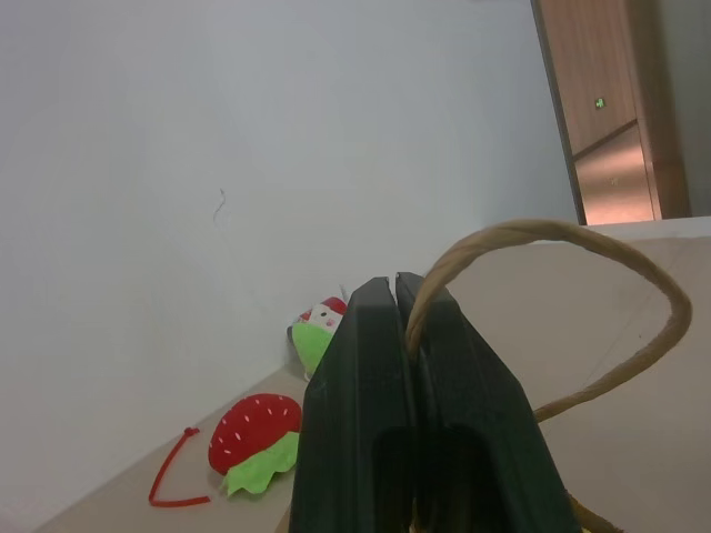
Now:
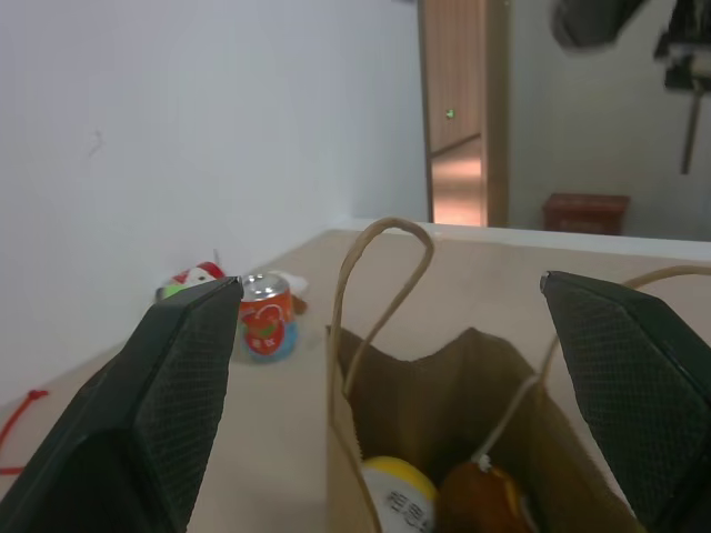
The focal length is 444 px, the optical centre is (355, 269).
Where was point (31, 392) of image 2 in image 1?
[187, 430]
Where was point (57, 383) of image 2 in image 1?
[207, 422]
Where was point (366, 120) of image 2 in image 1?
[488, 129]
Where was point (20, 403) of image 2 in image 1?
[178, 440]
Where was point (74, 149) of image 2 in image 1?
[205, 209]
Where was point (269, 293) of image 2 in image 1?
hidden
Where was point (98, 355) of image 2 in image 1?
[240, 394]
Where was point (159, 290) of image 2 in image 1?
[289, 328]
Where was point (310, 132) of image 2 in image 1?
[427, 153]
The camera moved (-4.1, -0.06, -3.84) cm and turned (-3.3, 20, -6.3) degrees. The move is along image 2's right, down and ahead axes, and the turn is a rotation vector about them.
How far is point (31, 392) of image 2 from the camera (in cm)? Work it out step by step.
Same point in image 1: (187, 430)
Lens distortion: small
Without the rotation = (187, 430) rotated by (3.3, -20, 6.3) degrees = (-42, 403)
Disparity in x = -42 - 31 = -73 px
Pixels from centre = -42 - 355 = -397 px
Depth = (focal length * move right - pixels from centre * move ahead) / disparity = (444 * (-4.1) - (-397) * (-3.84)) / (-73) = (-1820.4 - 1524.48) / (-73) = -3344.88 / (-73) = 45.8 cm
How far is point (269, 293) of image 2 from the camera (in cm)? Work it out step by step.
Same point in image 1: hidden, so can't triangulate
Depth by eye ≈ 47.3 cm
